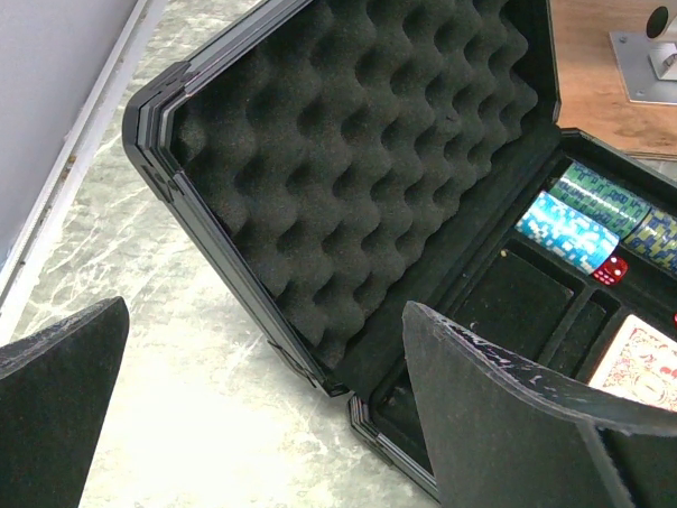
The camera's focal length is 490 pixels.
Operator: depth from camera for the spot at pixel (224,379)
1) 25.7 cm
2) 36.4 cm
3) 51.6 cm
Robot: 2)
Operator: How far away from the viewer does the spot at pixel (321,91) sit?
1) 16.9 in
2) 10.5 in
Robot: 2)
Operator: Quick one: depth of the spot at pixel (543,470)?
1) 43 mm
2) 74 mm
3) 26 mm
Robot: 2)
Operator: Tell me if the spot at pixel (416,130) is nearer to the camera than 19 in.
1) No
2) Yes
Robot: 2)
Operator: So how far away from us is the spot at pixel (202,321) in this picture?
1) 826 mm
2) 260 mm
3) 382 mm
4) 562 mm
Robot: 3)
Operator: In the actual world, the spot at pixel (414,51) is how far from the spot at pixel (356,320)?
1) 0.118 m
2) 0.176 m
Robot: 2)
